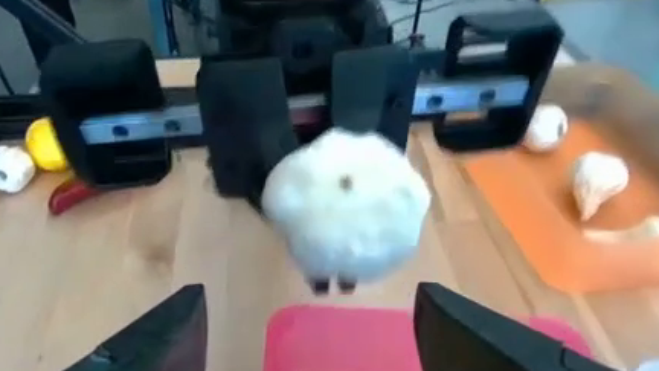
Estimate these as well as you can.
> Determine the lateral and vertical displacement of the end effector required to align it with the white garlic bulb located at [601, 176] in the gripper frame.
The gripper should go 291 mm to the right and 57 mm down.
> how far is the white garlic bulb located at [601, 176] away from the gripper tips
It's 441 mm.
